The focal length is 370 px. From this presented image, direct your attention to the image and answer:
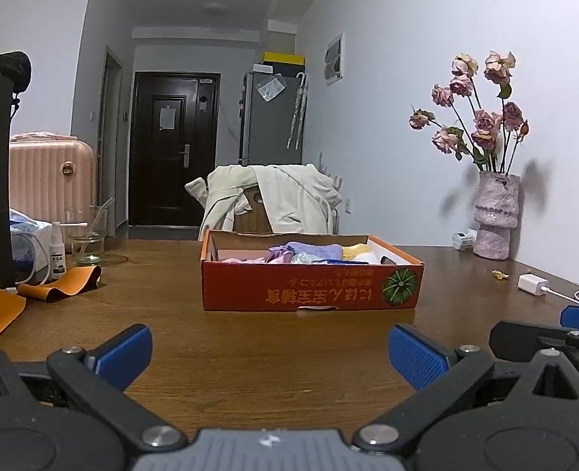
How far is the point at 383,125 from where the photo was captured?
6.039ft

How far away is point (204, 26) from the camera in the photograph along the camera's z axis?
4.222 meters

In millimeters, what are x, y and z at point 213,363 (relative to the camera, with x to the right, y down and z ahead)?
(-77, 132, 363)

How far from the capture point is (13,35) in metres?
2.155

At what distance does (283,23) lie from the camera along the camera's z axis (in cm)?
370.8

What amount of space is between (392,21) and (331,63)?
954 millimetres

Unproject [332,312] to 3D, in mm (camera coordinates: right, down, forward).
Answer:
(62, 111, 529)

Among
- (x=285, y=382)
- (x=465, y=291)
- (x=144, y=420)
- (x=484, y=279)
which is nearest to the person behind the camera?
(x=144, y=420)

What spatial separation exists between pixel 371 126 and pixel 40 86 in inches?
100.47

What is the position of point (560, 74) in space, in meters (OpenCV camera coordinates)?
(0.729, -0.425, 0.728)

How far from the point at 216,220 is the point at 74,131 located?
2.053 metres

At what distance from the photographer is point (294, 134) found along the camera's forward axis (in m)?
3.389

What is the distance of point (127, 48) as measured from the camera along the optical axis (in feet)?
12.926

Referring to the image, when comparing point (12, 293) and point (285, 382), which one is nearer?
point (285, 382)

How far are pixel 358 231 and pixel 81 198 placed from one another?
1.688 meters

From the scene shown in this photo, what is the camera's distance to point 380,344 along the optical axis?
1.415 ft

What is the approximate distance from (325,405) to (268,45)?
418.2 cm

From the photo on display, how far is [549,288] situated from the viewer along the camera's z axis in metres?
0.638

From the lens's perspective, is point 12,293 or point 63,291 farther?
point 63,291

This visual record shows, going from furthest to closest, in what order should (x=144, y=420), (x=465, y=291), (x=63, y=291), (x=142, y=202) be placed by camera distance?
(x=142, y=202) → (x=465, y=291) → (x=63, y=291) → (x=144, y=420)

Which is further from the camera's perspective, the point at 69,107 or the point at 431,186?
the point at 69,107

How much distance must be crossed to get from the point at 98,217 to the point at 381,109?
62.64 inches

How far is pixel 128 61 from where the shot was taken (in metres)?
4.082
